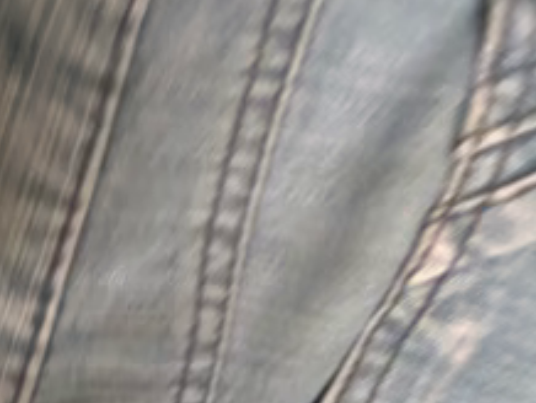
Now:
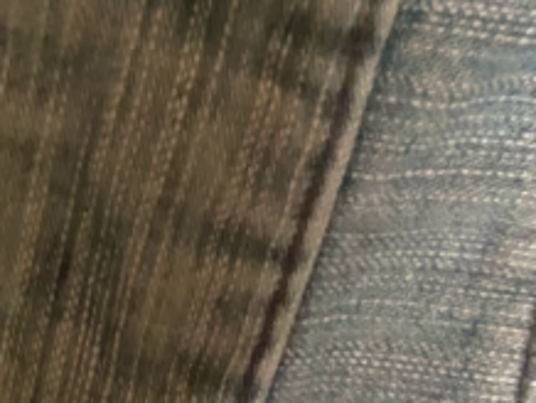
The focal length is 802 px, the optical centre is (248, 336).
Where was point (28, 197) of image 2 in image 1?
out of view
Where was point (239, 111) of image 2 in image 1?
out of view
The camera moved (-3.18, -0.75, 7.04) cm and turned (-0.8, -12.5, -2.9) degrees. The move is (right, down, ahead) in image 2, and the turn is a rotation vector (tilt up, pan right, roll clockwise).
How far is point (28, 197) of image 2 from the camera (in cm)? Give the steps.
In image 1: out of view, so can't triangulate
Estimated depth ≈ 8.5 cm
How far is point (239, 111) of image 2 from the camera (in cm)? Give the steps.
In image 1: out of view, so can't triangulate
Estimated depth ≈ 8.2 cm
